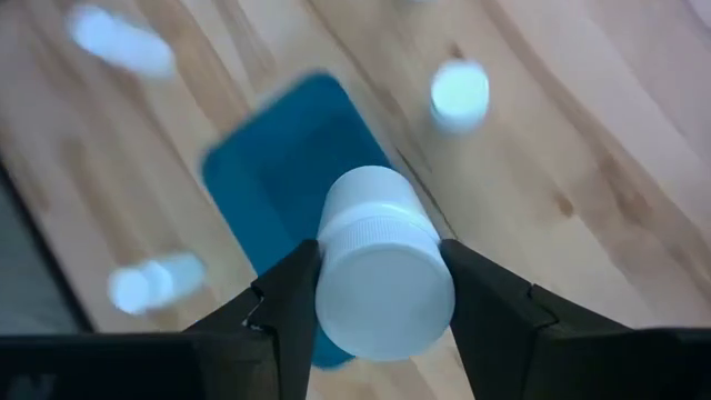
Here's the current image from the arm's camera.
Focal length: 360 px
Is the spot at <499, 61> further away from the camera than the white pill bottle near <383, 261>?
Yes.
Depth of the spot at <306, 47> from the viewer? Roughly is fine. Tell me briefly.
Depth: 320mm.
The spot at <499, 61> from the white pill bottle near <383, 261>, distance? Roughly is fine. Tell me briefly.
About 255mm, straight-line.
